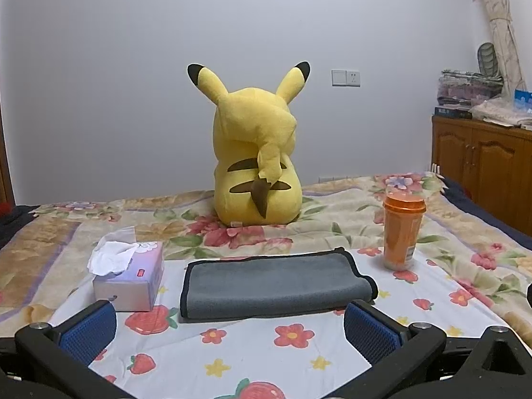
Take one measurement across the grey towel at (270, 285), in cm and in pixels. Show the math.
Physical span ≈ 30.2 cm
Opposite edges: (181, 293), (369, 277)
Span in the image = √((369 − 181)² + (293 − 277)²) = 189 px
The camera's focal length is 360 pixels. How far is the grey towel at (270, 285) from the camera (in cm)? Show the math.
Distance = focal length × physical span / span in the image = 360 × 30.2 / 189 = 57.5 cm
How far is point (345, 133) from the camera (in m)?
1.921
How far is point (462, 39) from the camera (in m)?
1.717
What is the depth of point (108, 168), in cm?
187.8
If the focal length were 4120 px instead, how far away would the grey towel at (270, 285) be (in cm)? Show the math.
Distance = focal length × physical span / span in the image = 4120 × 30.2 / 189 = 658.3 cm
